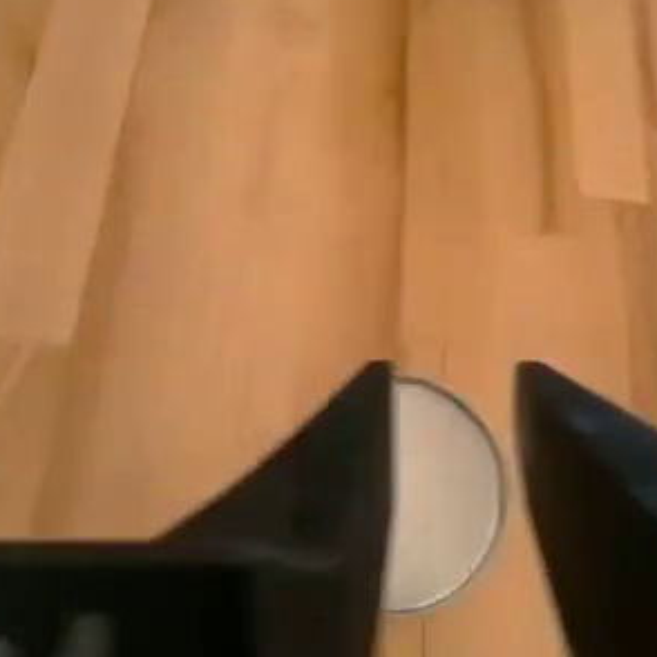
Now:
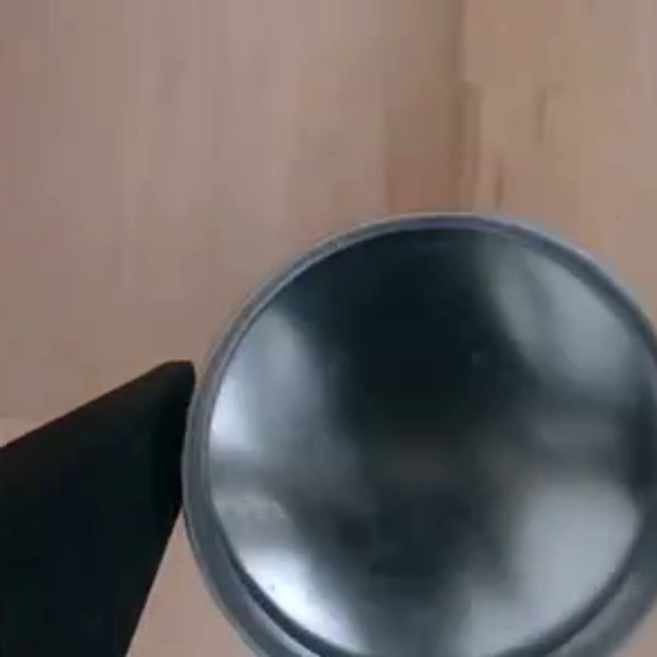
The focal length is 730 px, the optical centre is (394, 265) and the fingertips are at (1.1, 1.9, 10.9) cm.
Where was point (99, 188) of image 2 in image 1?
[171, 400]
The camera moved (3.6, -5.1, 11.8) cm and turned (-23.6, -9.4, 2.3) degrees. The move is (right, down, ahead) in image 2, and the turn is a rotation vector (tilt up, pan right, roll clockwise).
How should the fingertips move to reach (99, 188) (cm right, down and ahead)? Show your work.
Match in image 1: (171, 400)
Lens distortion: small
Without the rotation = (171, 400) rotated by (23.6, 9.4, -2.3) degrees = (296, 101)
Shift in x = 296 - 99 = 197 px
Pixels from centre = 296 - 394 = -98 px
Depth = (focal length · move right - pixels from centre · move ahead) / shift = (730 · 3.6 - (-98) · 11.8) / 197 = (2628 - (-1156.4)) / 197 = 3784.4 / 197 = 19.2 cm
Right of the camera = (x - centre x) · depth / focal length = (99 - 394) · 19.2 / 730 = -7.8 cm
Down from the camera = (y - centre y) · depth / focal length = (188 - 265) · 19.2 / 730 = -2.0 cm
Offset = (right, down, depth) - fingertips = (-7.8, -2.0, 19.2) - (1.1, 1.9, 10.9) = (-8.9, -3.9, 8.3) cm
Between the fingers? no
